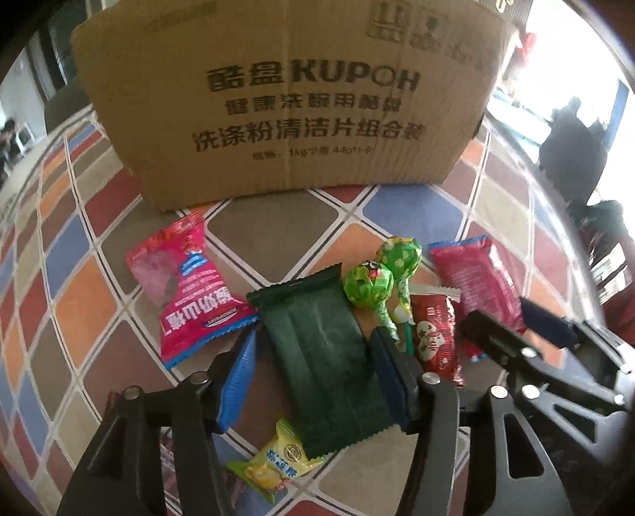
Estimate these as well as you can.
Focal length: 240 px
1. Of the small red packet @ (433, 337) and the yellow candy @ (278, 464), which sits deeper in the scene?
The small red packet.
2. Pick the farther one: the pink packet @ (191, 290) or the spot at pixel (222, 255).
The spot at pixel (222, 255).
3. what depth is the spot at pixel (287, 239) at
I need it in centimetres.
About 14.8 centimeters.
